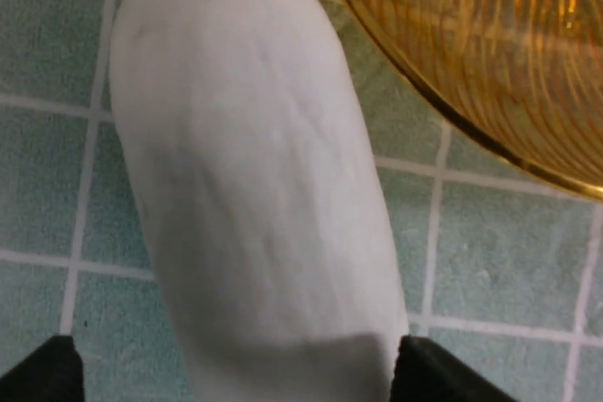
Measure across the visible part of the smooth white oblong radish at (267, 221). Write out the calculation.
Physical span: about 5.0 cm
Endpoints: (148, 252), (382, 193)
Apparent span = sqrt((382 - 148)^2 + (252 - 193)^2) = 241 px
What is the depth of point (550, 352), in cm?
16.9
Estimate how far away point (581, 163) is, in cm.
13.7
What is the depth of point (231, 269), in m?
0.112
